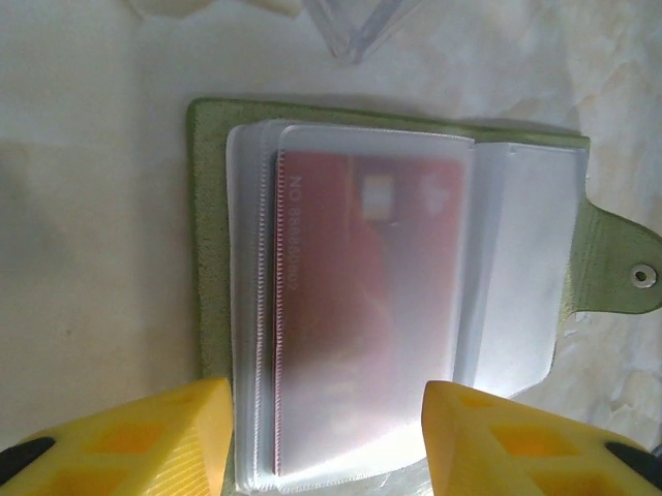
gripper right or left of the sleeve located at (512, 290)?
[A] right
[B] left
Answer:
[B] left
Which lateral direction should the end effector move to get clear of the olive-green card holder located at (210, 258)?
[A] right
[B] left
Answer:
[A] right
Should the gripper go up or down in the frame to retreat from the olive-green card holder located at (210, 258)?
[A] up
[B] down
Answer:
[B] down
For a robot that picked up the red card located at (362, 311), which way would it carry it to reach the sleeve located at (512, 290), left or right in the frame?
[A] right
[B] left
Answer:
[A] right
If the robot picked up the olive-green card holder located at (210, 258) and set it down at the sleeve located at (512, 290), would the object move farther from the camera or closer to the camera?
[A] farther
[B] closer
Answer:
[A] farther
